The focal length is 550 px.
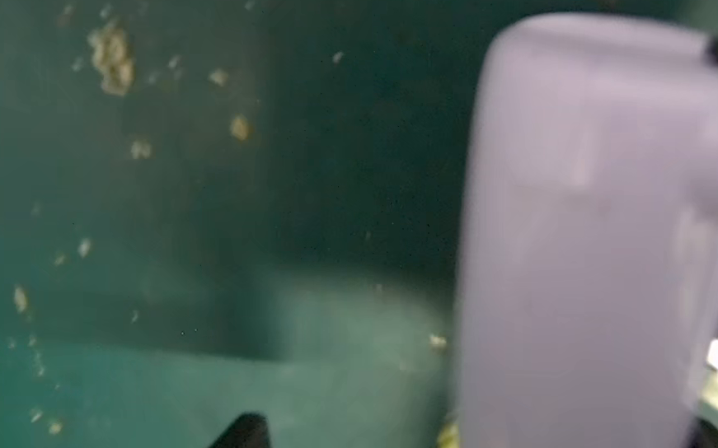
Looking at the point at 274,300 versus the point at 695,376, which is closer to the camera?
the point at 695,376

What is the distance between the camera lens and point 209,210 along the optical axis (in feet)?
0.33

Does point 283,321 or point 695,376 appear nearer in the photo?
point 695,376

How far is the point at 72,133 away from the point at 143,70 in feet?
0.05

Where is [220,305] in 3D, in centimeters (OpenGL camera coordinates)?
(-2.4, -1.3, -11.2)

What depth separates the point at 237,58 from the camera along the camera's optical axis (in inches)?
3.39

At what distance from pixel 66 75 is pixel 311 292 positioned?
51mm

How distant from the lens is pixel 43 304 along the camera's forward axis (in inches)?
4.57

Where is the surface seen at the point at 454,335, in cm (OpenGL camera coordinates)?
(1.9, -2.0, -11.1)

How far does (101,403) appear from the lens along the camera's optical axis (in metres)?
0.13

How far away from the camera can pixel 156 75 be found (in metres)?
0.09

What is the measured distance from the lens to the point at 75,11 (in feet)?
0.28

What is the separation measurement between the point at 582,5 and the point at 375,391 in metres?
0.08

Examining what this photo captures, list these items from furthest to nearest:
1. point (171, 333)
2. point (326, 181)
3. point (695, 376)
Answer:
point (171, 333) > point (326, 181) > point (695, 376)

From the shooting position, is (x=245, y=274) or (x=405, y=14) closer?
(x=405, y=14)

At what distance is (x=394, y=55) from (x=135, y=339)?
7.3 centimetres

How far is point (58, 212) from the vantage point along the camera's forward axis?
0.10 m

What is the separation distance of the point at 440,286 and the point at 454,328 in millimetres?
10

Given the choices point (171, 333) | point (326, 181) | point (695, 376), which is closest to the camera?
point (695, 376)

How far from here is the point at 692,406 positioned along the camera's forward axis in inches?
2.86

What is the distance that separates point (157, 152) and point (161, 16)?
0.02 m

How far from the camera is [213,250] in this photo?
0.11 metres

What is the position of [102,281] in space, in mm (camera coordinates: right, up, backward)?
(-44, -8, -112)
